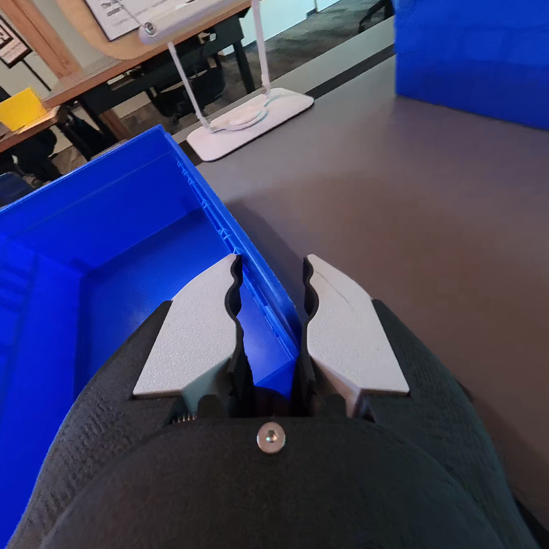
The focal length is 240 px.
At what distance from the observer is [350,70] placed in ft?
1.497

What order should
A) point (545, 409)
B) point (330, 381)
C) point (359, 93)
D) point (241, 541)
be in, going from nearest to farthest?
1. point (241, 541)
2. point (330, 381)
3. point (545, 409)
4. point (359, 93)

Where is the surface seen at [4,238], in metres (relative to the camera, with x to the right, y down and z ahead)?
(-0.281, -0.038, 0.247)

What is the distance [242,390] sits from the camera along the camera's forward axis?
6.28 inches

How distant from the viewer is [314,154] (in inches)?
12.92

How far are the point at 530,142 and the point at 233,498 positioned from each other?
0.364 metres

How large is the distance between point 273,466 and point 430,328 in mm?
162

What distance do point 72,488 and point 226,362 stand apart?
3.8 centimetres

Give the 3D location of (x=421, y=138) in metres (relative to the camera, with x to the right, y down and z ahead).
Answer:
(0.176, -0.162, 0.283)

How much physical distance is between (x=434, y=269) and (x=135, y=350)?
206 mm

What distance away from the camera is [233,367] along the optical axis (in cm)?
6.9

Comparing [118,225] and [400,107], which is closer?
[118,225]

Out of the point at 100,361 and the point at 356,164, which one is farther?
the point at 356,164

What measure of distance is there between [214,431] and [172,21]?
44.5 centimetres

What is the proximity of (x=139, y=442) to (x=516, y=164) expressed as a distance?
0.339 metres

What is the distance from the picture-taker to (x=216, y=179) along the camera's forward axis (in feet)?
1.194

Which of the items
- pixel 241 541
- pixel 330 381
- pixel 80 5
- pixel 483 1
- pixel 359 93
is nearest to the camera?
pixel 241 541

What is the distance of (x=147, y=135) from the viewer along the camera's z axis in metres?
0.250

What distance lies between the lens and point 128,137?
2183mm

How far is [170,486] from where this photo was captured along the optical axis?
0.141ft

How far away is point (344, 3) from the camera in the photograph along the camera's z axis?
142.70 inches

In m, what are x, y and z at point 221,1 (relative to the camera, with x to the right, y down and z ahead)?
(-0.069, -0.358, 0.310)

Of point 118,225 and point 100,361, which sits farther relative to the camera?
point 118,225
